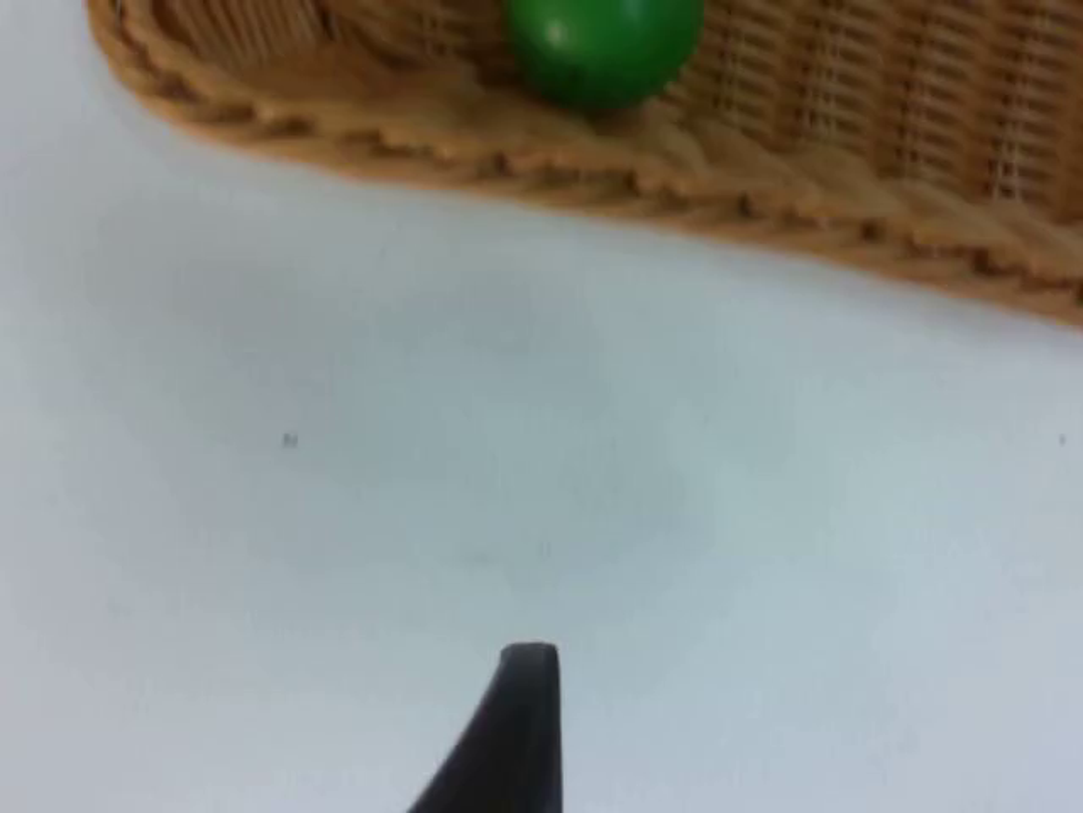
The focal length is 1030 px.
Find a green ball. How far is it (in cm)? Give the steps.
Pixel: (593, 55)
Edges: (516, 55), (689, 55)
Size in pixels = 689 - 516 = 173 px
True size: about 4.0 cm
Depth = focal length * true size / size in pixels = 1030 * 4.0 / 173 = 23.8 cm
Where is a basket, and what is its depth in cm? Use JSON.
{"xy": [897, 139], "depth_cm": 26.3}
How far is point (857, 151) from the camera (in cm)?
26.2
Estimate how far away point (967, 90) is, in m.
0.26
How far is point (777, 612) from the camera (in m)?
0.28
